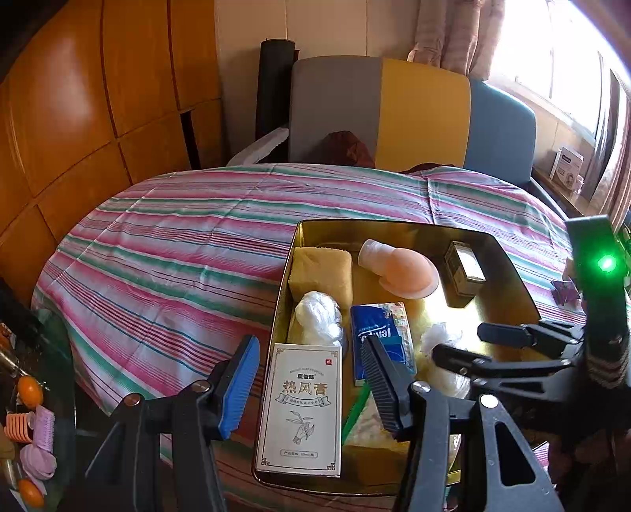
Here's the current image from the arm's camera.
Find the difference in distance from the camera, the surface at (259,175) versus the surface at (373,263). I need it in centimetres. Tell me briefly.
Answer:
Around 24.9 centimetres, I think.
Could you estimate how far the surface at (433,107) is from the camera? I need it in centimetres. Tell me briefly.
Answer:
About 69.2 centimetres from the camera.
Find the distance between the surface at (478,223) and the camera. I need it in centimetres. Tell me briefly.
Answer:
Estimated at 38.0 centimetres.
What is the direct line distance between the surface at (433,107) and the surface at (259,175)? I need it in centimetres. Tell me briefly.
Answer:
~76.2 centimetres
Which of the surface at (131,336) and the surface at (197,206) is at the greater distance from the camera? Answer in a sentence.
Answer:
The surface at (197,206) is the farther one.
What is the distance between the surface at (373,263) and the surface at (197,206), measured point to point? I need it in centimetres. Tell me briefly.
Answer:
Looks like 36.7 centimetres.
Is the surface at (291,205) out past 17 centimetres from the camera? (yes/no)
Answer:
yes
